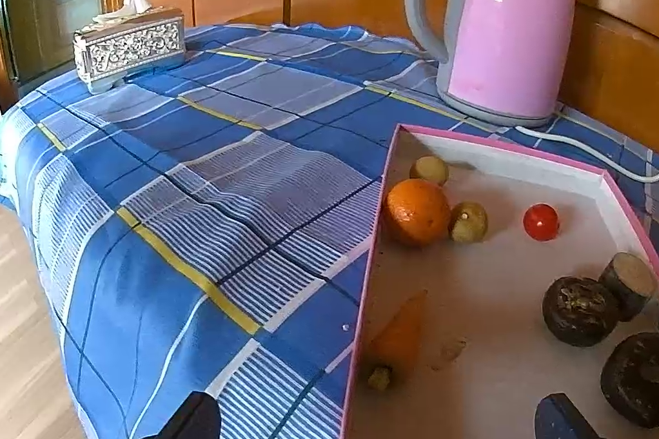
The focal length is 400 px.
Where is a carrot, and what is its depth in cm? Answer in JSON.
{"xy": [392, 353], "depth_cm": 15.9}
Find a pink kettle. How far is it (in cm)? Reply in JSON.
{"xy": [500, 56], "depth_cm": 34.3}
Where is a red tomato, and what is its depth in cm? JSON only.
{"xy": [539, 219], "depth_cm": 24.3}
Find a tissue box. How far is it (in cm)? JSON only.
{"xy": [116, 48], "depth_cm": 40.1}
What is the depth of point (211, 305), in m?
0.194
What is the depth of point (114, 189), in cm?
26.0
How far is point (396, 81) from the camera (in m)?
0.462
